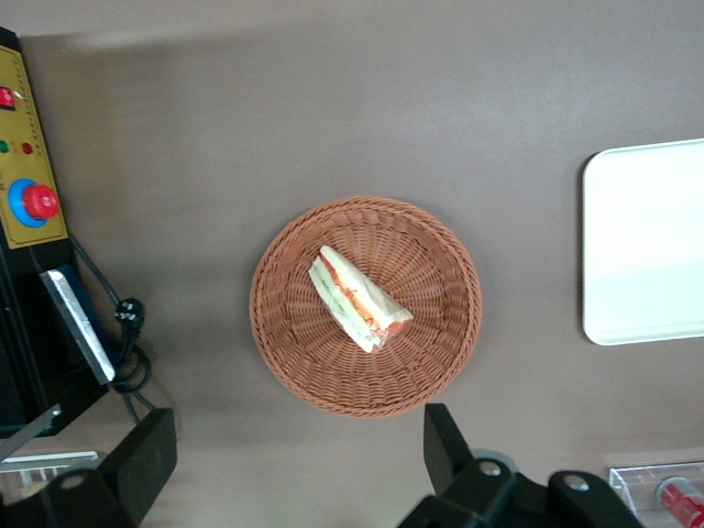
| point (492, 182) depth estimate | 557 millimeters |
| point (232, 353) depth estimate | 617 millimeters |
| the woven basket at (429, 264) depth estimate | 573 millimeters |
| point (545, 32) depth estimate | 518 millimeters |
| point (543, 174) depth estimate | 553 millimeters |
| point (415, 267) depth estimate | 573 millimeters |
